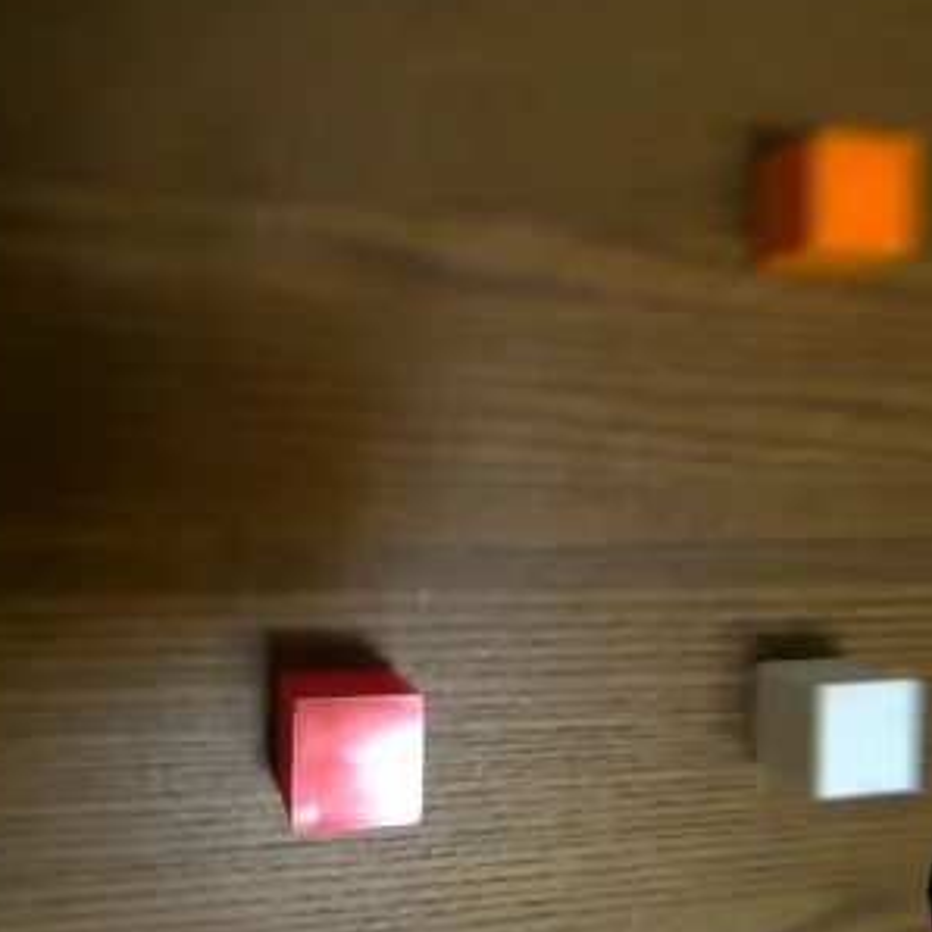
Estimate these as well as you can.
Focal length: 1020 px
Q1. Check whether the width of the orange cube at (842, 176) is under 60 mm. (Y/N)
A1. Y

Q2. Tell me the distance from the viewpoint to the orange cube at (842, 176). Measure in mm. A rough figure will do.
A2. 222 mm

